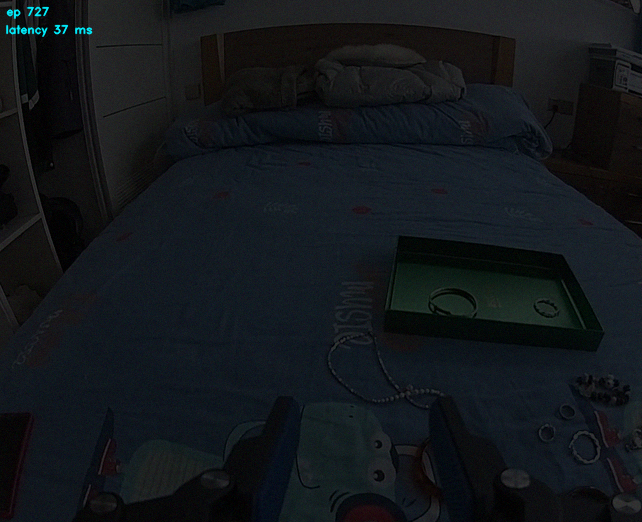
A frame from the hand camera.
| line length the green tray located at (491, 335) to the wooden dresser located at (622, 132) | 1.76 metres |
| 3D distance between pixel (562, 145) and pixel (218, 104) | 1.83 metres |
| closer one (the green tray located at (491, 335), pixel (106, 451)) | pixel (106, 451) |
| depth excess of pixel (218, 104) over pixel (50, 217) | 0.25 metres |
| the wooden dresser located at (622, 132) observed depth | 1.41 metres |
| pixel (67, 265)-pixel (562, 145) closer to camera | pixel (67, 265) |
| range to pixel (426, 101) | 1.39 metres |
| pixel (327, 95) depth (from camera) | 1.37 metres |
